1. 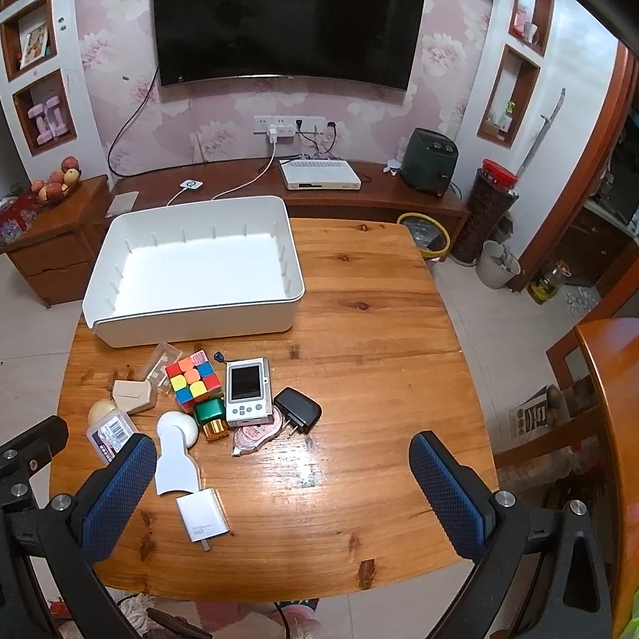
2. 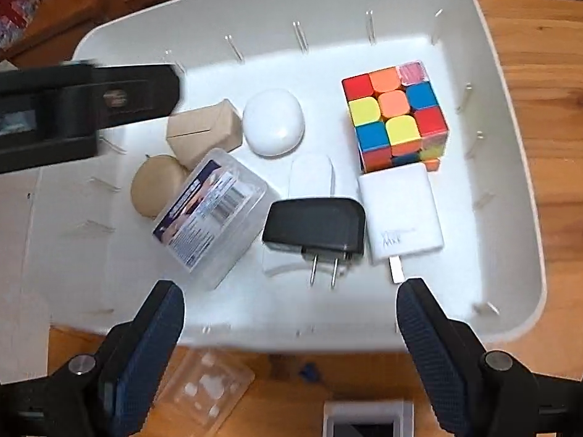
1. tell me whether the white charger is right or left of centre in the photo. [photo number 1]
left
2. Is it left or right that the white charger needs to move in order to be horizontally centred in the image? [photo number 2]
left
